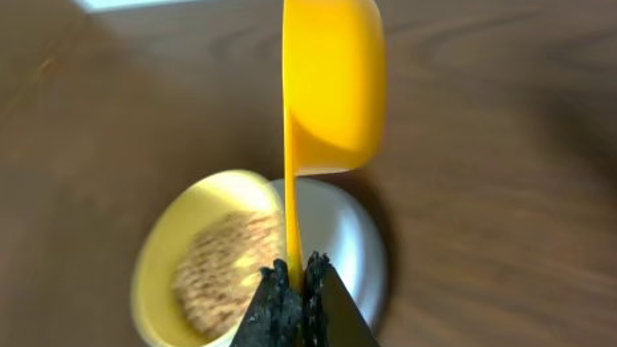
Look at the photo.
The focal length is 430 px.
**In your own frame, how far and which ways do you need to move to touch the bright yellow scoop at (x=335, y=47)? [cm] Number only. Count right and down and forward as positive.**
(+1.3, -4.8, +4.6)

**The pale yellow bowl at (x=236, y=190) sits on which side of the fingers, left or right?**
left

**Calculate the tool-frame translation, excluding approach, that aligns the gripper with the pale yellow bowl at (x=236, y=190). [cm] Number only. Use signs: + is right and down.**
(-3.7, +8.2)

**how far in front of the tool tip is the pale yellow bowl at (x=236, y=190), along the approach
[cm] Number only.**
19.3

